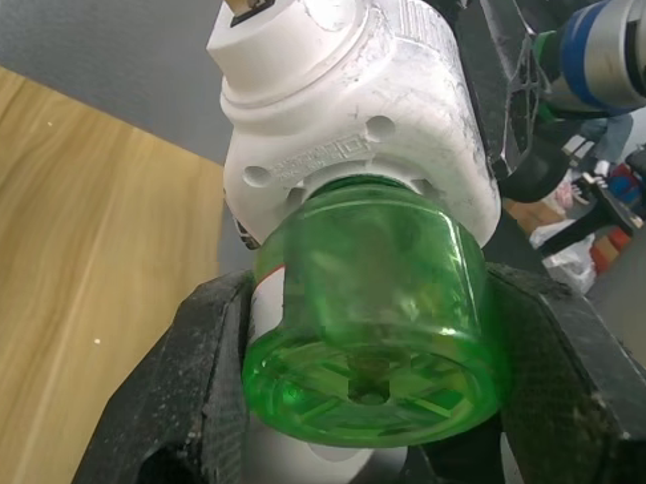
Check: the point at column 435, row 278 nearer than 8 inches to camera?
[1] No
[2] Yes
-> [2] Yes
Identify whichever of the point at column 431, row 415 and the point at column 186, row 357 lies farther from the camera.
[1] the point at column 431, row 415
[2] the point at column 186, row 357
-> [1] the point at column 431, row 415
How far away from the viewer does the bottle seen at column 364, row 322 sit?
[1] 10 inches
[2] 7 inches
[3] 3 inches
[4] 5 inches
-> [3] 3 inches
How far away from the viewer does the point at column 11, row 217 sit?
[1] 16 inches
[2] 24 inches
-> [1] 16 inches
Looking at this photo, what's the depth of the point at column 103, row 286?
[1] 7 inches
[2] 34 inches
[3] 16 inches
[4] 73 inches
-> [3] 16 inches
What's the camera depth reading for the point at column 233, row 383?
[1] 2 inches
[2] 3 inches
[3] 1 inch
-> [2] 3 inches
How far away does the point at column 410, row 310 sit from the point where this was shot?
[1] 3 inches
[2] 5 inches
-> [1] 3 inches
